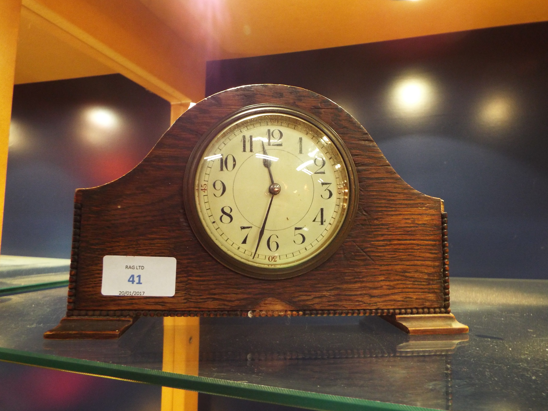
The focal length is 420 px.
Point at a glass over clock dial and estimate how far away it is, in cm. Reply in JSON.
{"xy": [272, 193], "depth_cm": 22.7}
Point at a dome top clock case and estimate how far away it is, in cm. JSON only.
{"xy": [258, 226], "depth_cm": 22.8}
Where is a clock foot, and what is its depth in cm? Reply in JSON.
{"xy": [90, 327], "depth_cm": 21.1}
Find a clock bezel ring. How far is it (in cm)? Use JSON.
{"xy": [218, 250], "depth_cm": 22.3}
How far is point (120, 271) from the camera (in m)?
0.218
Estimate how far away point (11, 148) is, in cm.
30.9
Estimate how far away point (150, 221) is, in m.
0.221
